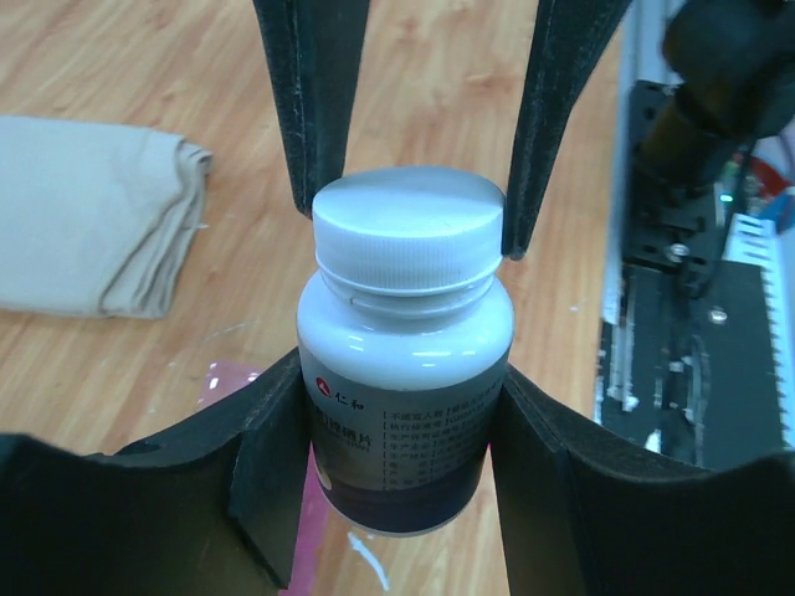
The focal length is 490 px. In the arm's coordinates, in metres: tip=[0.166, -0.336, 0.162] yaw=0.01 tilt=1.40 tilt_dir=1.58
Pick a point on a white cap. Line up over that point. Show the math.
White cap: at (413, 230)
Where the gripper would land: (402, 362)
Gap right in the picture ≈ 0.000 m
Gap up in the picture ≈ -0.004 m
Picture right, in the arm's axes = (cos(yaw), sin(yaw)) = (cos(0.01), sin(0.01)) = (1.000, 0.010)
Picture up, in the arm's axes = (-sin(yaw), cos(yaw)) = (-0.010, 1.000)
Move = gap right · picture right + gap up · picture up = 0.000 · (1.000, 0.010) + (-0.004) · (-0.010, 1.000) = (0.000, -0.004) m
New position = tip + move = (0.166, -0.336) + (0.000, -0.004) = (0.166, -0.340) m
Distance to move = √(0.000² + (-0.004)²) = 0.004 m
Lined up before the move (within 0.02 m)? 0.004 < 0.02, so yes
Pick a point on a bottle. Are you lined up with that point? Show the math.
Bottle: at (404, 319)
Where the gripper would land: (402, 362)
Gap right in the picture ≈ -0.001 m
Gap up in the picture ≈ -0.014 m, ignoring height (the point only appears above the landing spot because of the viewpoint)
Picture right, in the arm's axes = (cos(yaw), sin(yaw)) = (cos(0.01), sin(0.01)) = (1.000, 0.010)
Picture up, in the arm's axes = (-sin(yaw), cos(yaw)) = (-0.010, 1.000)
Move = gap right · picture right + gap up · picture up = -0.001 · (1.000, 0.010) + (-0.014) · (-0.010, 1.000) = (-0.001, -0.014) m
New position = tip + move = (0.166, -0.336) + (-0.001, -0.014) = (0.165, -0.350) m
Distance to move = √((-0.001)² + (-0.014)²) = 0.014 m
Lined up (within 0.02 m)? 0.014 < 0.02, so yes
